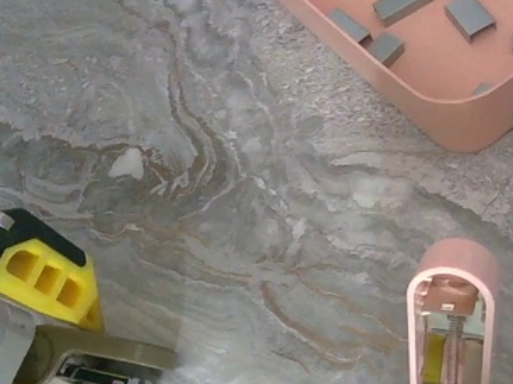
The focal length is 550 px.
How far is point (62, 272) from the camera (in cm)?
20.4
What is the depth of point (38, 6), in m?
0.356
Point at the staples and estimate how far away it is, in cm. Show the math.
Location: (464, 13)
Edge pixels: (454, 25), (483, 5)
Apparent span = √((483 − 454)² + (25 − 5)²) = 35 px
Physical span ≈ 1.5 cm
Distance from the camera = focal length × physical span / apparent span = 550 × 1.5 / 35 = 23.6 cm
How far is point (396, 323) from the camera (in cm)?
20.3
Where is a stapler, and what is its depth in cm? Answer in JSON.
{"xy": [452, 334], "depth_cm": 14.8}
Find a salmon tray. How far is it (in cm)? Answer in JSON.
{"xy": [464, 111], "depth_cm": 18.4}
